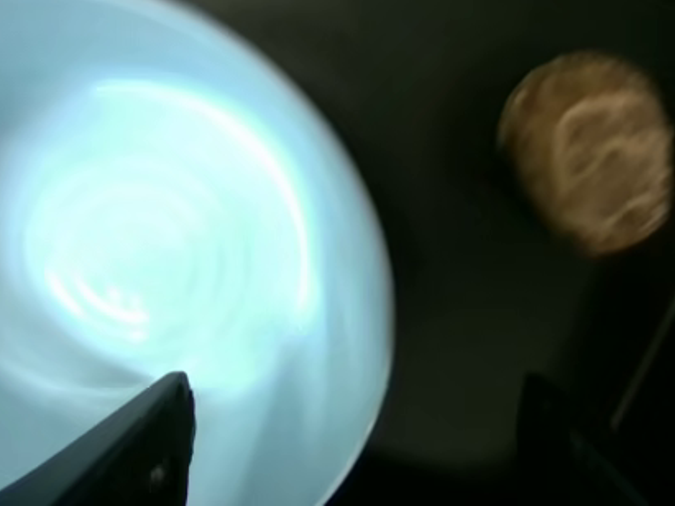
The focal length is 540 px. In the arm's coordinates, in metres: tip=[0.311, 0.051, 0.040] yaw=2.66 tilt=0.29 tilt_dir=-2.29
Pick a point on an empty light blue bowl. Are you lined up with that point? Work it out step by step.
Empty light blue bowl: at (81, 211)
Spot straight below the gripper: (345, 316)
Offset right in the picture ≈ -0.067 m
Offset up in the picture ≈ 0.026 m
Picture right, in the arm's axes = (cos(yaw), sin(yaw)) = (cos(2.66), sin(2.66)) = (-0.886, 0.463)
Picture up, in the arm's axes = (-sin(yaw), cos(yaw)) = (-0.463, -0.886)
Move = offset right × picture right + offset up × picture up = -0.067 × (-0.886, 0.463) + 0.026 × (-0.463, -0.886) = (0.047, -0.054) m
New position = tip + move = (0.311, 0.051) + (0.047, -0.054) = (0.358, -0.003) m
Distance to move = √(0.047² + (-0.054)²) = 0.072 m
Lined up (within 0.02 m)? 0.072 ≥ 0.02, so no
